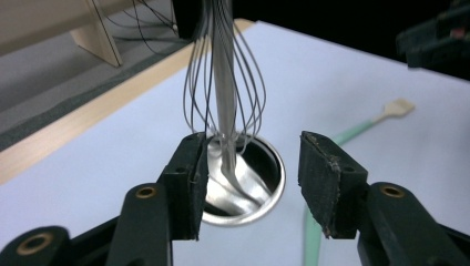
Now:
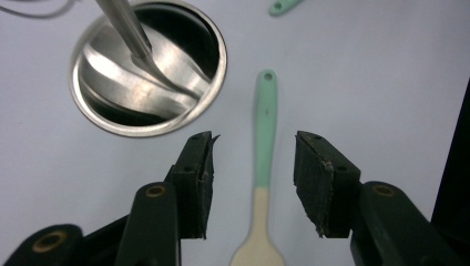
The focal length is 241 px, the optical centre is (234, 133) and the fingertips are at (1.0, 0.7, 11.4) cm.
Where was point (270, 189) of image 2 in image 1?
out of view
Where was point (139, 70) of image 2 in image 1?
[222, 178]
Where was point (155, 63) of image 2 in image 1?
[235, 175]
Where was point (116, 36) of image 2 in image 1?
[216, 153]
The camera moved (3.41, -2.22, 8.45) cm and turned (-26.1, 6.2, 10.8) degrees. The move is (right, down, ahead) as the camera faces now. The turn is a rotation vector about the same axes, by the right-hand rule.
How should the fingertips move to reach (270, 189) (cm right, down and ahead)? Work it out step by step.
In image 1: out of view, so can't triangulate
Estimated depth ≈ 19.1 cm
Right of the camera = (x − centre x) × depth / focal length = (270 − 234) × 19.1 / 241 = 2.9 cm
Down from the camera = (y − centre y) × depth / focal length = (189 − 133) × 19.1 / 241 = 4.4 cm
Offset = (right, down, depth) − fingertips = (2.9, 4.4, 19.1) − (1.0, 0.7, 11.4) = (1.9, 3.7, 7.7) cm
Between the fingers? no
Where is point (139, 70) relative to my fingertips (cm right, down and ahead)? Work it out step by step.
In image 1: (222, 178)
Lens distortion: small
Without the rotation = (222, 178) rotated by (26.1, -6.2, -10.8) degrees = (193, 71)
Parallax in x = 193 − 139 = 54 px
Pixels from centre = 193 − 234 = -41 px
Depth = (focal length × move right − pixels from centre × move ahead) / parallax = (241 × 3.41 − (-41) × 8.45) / 54 = (821.81 − (-346.45)) / 54 = 1168.26 / 54 = 21.6 cm
Right of the camera = (x − centre x) × depth / focal length = (139 − 234) × 21.6 / 241 = -8.5 cm
Down from the camera = (y − centre y) × depth / focal length = (70 − 133) × 21.6 / 241 = -5.6 cm
Offset = (right, down, depth) − fingertips = (-8.5, -5.6, 21.6) − (1.0, 0.7, 11.4) = (-9.5, -6.3, 10.2) cm
Between the fingers? no
